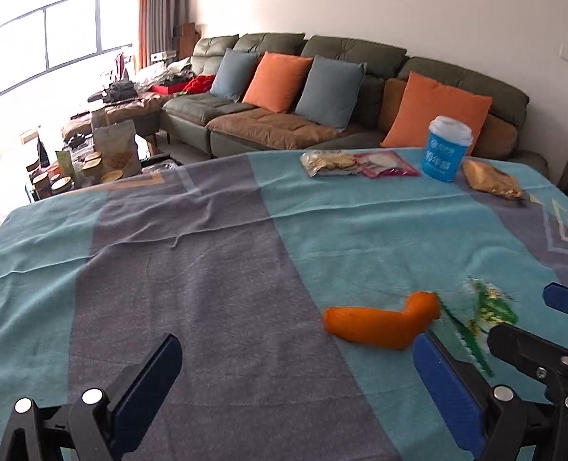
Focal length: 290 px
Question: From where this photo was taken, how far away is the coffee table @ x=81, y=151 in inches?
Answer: 38 in

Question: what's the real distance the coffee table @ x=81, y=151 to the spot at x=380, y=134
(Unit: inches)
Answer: 56 in

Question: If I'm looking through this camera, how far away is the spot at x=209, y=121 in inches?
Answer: 62 in

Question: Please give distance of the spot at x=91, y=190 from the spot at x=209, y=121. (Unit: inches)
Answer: 56 in

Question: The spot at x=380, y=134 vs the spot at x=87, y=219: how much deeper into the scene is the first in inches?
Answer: 45 in

